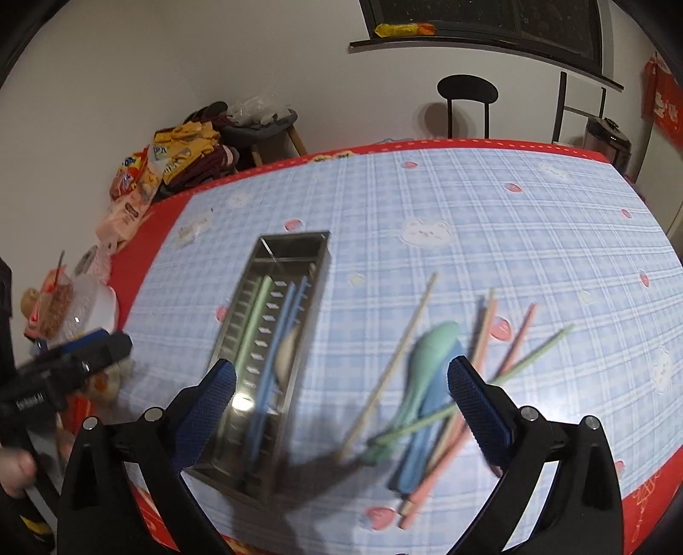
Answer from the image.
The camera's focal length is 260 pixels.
what's the real distance the blue spoon at (421, 444) to the green spoon at (431, 354) Answer: 7.8 cm
Guess how far the blue spoon at (421, 444) is from the lens. Answer: 18.0 cm
Looking at this photo, would you say the green spoon at (431, 354) is nearer to the camera than the green chopstick at (254, 316)? Answer: yep
Does the camera see point (418, 401) from a shorter distance than point (452, 90)? Answer: yep
